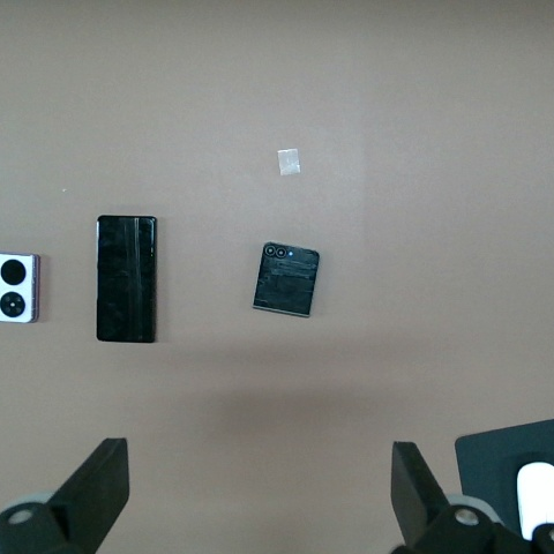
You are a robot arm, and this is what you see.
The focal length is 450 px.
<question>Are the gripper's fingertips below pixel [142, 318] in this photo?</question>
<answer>yes</answer>
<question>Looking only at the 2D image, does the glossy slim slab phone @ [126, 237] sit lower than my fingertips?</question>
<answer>no</answer>
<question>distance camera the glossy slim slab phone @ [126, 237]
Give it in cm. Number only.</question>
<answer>54</answer>
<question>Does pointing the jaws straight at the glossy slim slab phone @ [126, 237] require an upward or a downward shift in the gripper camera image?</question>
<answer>up</answer>
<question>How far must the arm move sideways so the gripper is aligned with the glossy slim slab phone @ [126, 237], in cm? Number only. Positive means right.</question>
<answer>-19</answer>
